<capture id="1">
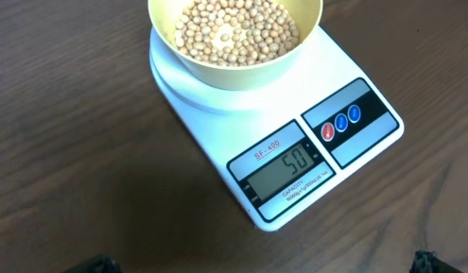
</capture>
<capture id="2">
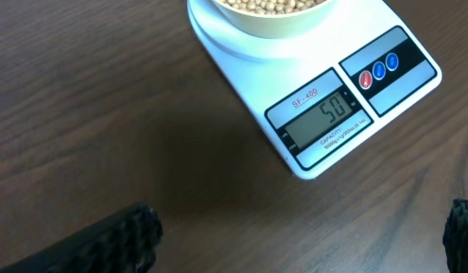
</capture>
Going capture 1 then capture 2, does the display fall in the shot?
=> No
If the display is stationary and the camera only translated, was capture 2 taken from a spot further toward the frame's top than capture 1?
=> No
